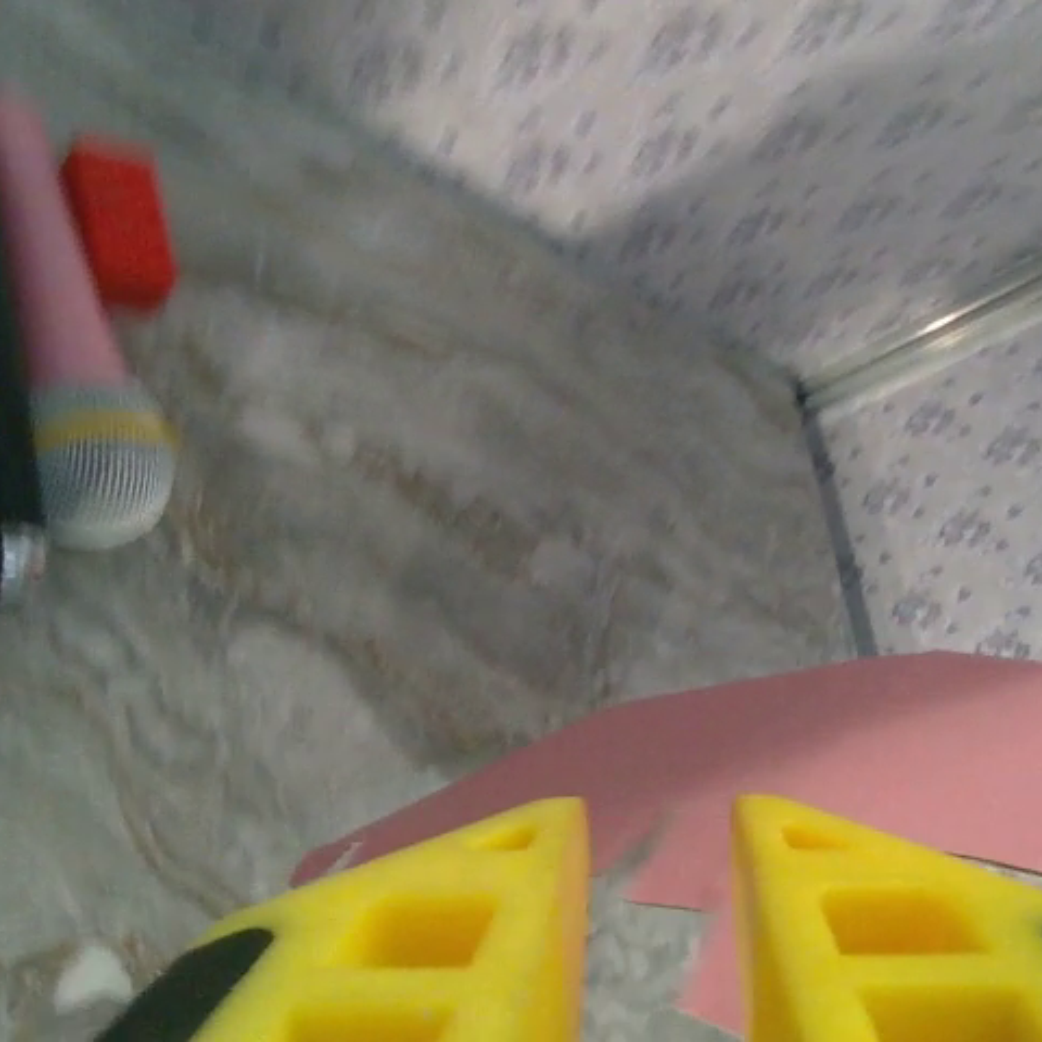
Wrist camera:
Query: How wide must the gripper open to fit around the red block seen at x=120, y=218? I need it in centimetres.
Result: 3.5 centimetres wide.
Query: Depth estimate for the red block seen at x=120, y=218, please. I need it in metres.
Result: Somewhere near 0.331 metres.
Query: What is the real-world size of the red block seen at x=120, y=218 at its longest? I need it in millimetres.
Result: close to 68 millimetres
